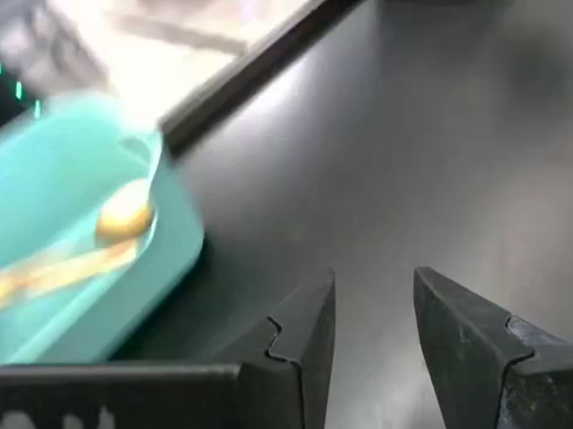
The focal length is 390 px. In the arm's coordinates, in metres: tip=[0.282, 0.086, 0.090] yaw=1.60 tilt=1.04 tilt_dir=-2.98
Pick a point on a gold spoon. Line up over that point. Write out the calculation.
Gold spoon: pixel (124, 219)
Spot straight below the gripper: (406, 384)
Gap right in the picture ≈ -0.189 m
Gap up in the picture ≈ 0.120 m
Picture right, in the arm's axes = (cos(yaw), sin(yaw)) = (cos(1.60), sin(1.60)) = (-0.029, 1.000)
Picture up, in the arm's axes = (-sin(yaw), cos(yaw)) = (-1.000, -0.029)
Move = gap right × picture right + gap up × picture up = -0.189 × (-0.029, 1.000) + 0.120 × (-1.000, -0.029) = (-0.115, -0.192) m
New position = tip + move = (0.282, 0.086) + (-0.115, -0.192) = (0.167, -0.106) m
Length of the move = √((-0.115)² + (-0.192)²) = 0.224 m
Lined up before moving (within 0.02 m)? 0.224 ≥ 0.02, so no
